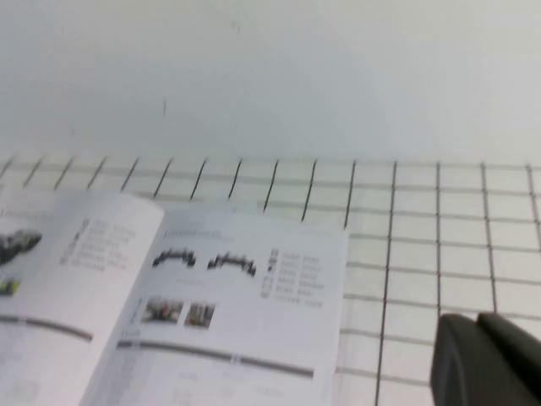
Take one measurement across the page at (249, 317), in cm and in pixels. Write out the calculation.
Actual span ≈ 20.5 cm
Edges: (126, 306), (338, 325)
Span in the image = √((338 - 126)² + (325 - 306)²) = 213 px
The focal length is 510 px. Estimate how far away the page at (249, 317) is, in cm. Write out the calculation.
Distance from the camera = focal length × actual span / span in the image = 510 × 20.5 / 213 = 49.1 cm
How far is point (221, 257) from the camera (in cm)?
53.0
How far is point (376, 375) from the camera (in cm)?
44.0
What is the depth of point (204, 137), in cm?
62.8
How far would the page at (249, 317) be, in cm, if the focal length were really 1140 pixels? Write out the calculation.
Distance from the camera = focal length × actual span / span in the image = 1140 × 20.5 / 213 = 109.7 cm
